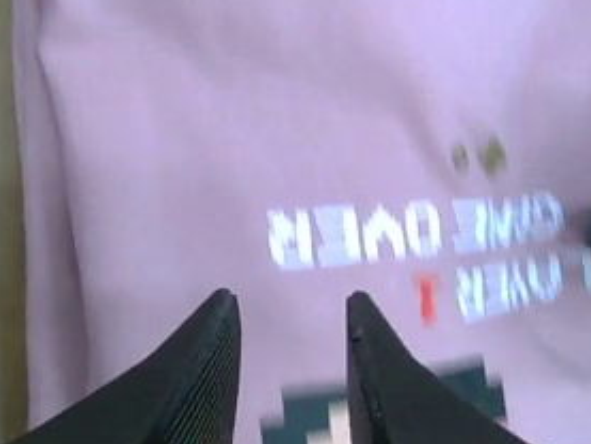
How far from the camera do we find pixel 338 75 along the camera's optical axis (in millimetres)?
231

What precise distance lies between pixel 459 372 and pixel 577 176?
0.082 meters

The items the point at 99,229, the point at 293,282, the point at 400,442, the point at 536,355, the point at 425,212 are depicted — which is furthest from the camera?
the point at 536,355

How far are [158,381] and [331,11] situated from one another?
0.152 meters

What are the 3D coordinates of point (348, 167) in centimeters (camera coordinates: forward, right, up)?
(23.2, 1.5, 1.5)

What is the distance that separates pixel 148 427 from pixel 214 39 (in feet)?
0.481

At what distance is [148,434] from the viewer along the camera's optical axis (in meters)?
0.085

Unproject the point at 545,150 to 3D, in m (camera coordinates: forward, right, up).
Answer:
(0.271, 0.082, 0.023)

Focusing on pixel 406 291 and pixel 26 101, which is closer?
pixel 26 101

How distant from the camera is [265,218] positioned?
0.725 ft

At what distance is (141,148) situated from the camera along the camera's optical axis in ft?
0.676

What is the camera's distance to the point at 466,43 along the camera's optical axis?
252 mm

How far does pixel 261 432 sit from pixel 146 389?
125 millimetres

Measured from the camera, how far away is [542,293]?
0.272m

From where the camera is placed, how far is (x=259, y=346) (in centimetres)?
21.9

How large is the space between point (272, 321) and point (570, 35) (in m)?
0.148

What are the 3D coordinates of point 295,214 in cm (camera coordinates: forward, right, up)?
(22.5, 0.0, 0.2)

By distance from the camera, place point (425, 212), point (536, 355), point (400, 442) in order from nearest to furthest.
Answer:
point (400, 442) < point (425, 212) < point (536, 355)

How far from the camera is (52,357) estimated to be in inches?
8.35

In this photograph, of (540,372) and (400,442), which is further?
(540,372)

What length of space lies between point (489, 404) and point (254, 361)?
83 millimetres

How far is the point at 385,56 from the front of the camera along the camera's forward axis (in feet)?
0.780

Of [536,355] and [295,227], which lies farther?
[536,355]
